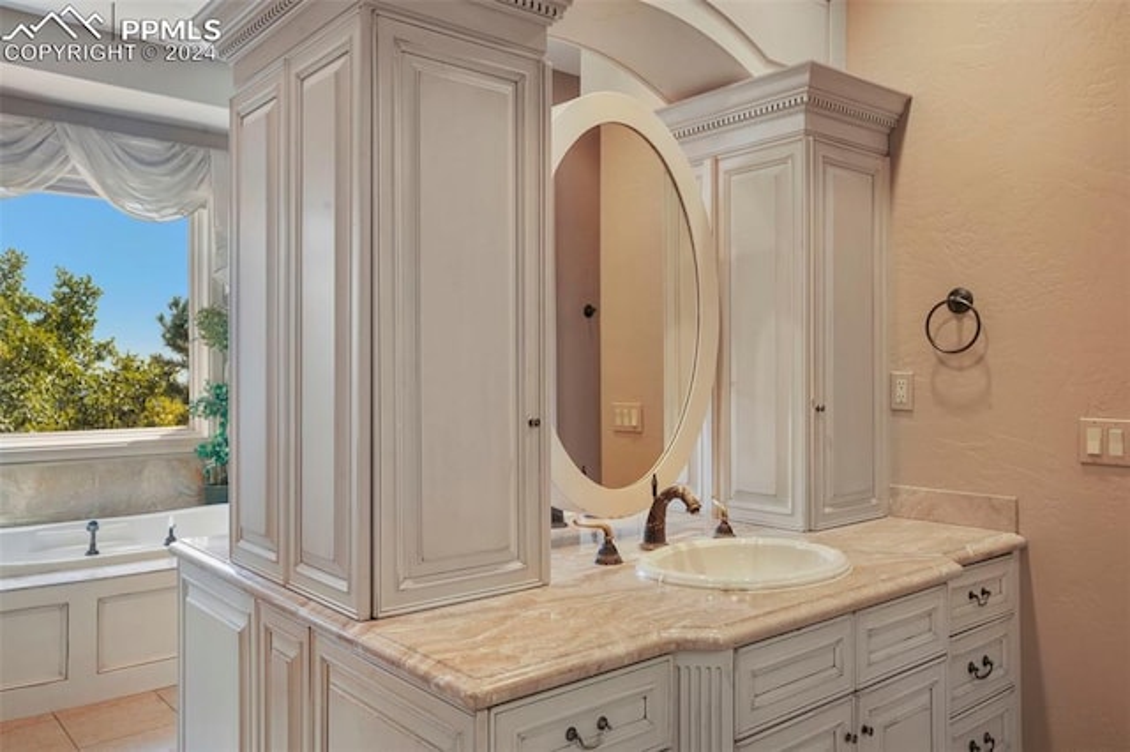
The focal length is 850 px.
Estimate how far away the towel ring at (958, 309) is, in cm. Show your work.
Edge pixels: (955, 287), (955, 355)
Physical size ≈ 19.8 cm
Apparent size = 355 − 287 = 68 px
Distance = focal length × physical size / apparent size = 850 × 19.8 / 68 = 247.5 cm
